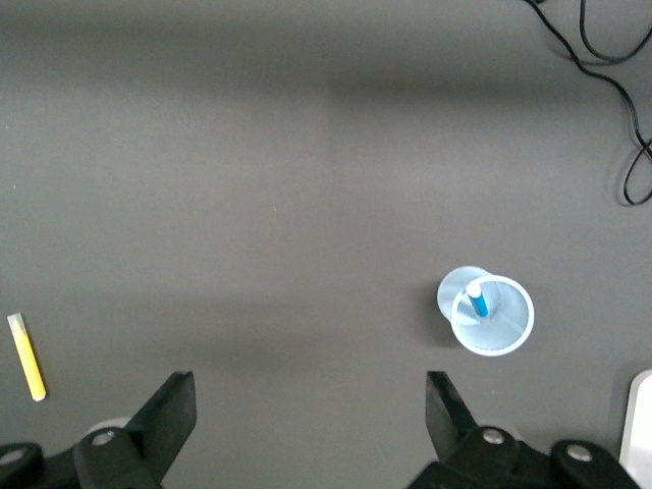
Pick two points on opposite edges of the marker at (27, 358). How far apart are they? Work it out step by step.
Physical size ≈ 13.0 cm
Endpoints: (14, 315), (40, 400)
Size in pixels = √((40 - 14)² + (400 - 315)²) = 89 px
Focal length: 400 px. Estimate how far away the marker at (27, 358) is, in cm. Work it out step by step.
Distance from the camera = focal length · physical size / size in pixels = 400 · 13.0 / 89 = 58.4 cm
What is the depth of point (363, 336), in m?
0.54
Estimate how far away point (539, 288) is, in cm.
51.8
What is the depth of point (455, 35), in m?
0.49
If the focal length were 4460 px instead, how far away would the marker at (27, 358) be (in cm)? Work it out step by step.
Distance from the camera = focal length · physical size / size in pixels = 4460 · 13.0 / 89 = 651.5 cm
